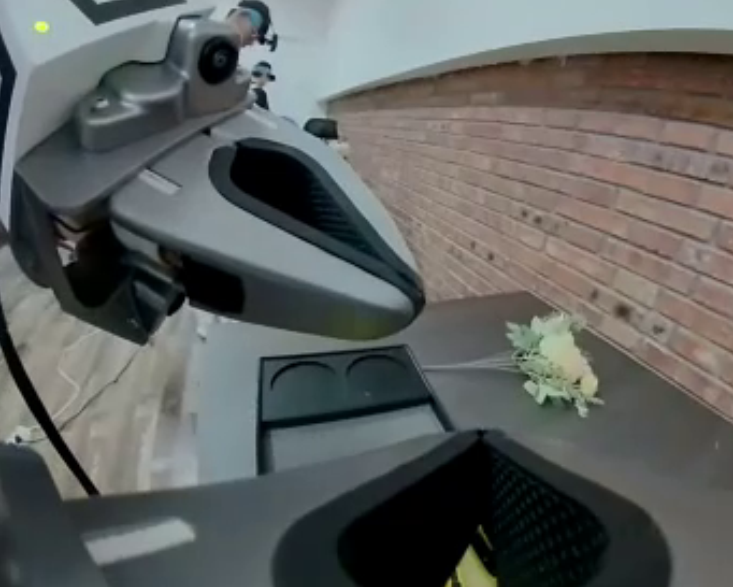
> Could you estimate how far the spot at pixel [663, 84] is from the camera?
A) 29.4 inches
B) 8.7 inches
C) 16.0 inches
C)
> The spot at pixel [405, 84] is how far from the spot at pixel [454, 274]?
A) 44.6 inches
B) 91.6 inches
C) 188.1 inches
A)
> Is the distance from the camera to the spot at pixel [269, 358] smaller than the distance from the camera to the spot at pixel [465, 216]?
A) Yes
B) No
A)
